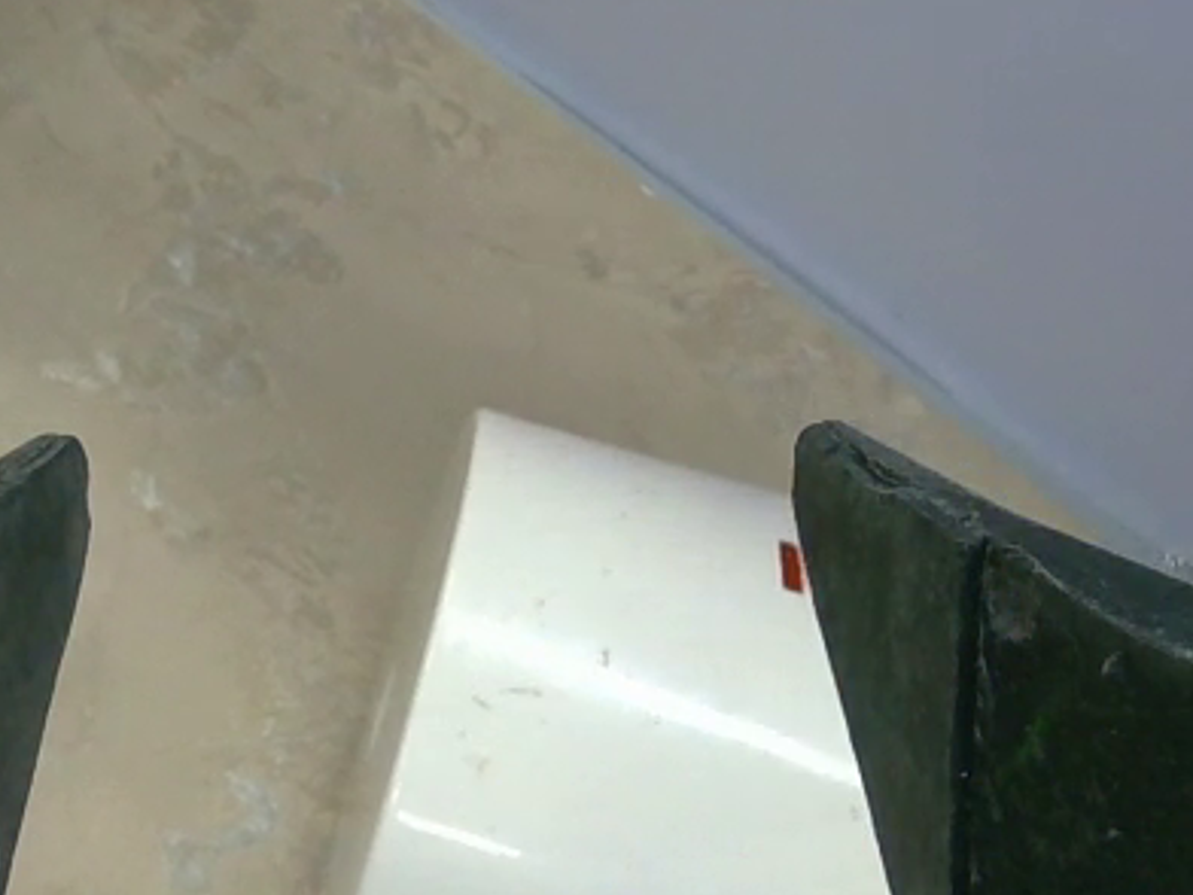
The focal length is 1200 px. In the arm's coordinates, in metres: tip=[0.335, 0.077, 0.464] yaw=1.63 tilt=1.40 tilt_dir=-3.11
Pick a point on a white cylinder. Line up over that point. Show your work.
White cylinder: pixel (610, 823)
Going straight down, the gripper lands at: (259, 826)
Offset right in the picture ≈ 0.086 m
Offset up in the picture ≈ -0.022 m
Picture right, in the arm's axes = (cos(yaw), sin(yaw)) = (cos(1.63), sin(1.63)) = (-0.059, 0.998)
Picture up, in the arm's axes = (-sin(yaw), cos(yaw)) = (-0.998, -0.059)
Move = offset right · picture right + offset up · picture up = 0.086 · (-0.059, 0.998) + (-0.022) · (-0.998, -0.059) = (0.017, 0.087) m
New position = tip + move = (0.335, 0.077) + (0.017, 0.087) = (0.352, 0.164) m
Distance to move = √(0.017² + 0.087²) = 0.089 m
Lined up before the move (within 0.02 m)? 0.089 ≥ 0.02, so no
